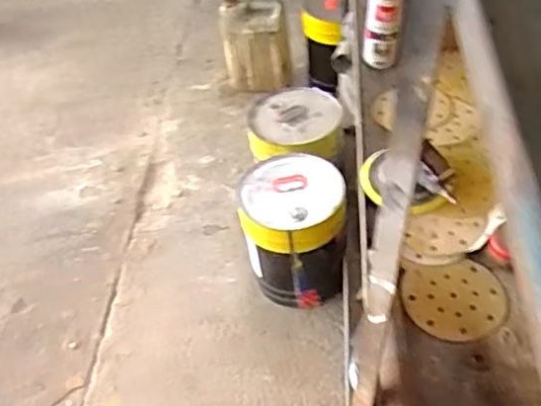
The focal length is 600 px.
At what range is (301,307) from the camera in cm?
166.4

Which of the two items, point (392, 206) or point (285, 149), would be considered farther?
point (285, 149)

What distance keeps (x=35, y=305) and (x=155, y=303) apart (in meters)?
0.339

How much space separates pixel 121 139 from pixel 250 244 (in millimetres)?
1072

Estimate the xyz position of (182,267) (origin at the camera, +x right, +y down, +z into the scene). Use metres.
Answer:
(-0.267, 0.195, 1.814)

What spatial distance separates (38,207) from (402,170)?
176.9 centimetres

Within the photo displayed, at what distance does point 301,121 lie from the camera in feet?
5.631

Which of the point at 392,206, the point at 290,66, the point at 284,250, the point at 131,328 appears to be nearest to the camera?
the point at 392,206

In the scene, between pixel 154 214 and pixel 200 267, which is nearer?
pixel 200 267

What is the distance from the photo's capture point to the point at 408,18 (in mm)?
385

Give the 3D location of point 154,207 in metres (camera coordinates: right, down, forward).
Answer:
(-0.390, 0.017, 2.034)

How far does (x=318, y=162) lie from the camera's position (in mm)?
1549

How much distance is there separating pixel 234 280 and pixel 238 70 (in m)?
1.024

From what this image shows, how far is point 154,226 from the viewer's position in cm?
196.8

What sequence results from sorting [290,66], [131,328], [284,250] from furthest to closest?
[290,66], [131,328], [284,250]

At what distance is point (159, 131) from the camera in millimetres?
2380

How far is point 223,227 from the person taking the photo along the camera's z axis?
6.307ft

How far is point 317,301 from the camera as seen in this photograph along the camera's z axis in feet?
5.420

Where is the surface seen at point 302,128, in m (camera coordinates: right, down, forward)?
(0.091, -0.208, 1.693)

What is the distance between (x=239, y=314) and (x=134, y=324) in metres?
0.297

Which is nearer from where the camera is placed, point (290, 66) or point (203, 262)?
point (203, 262)

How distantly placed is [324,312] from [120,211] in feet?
2.597

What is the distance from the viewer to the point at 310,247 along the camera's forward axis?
1.483m
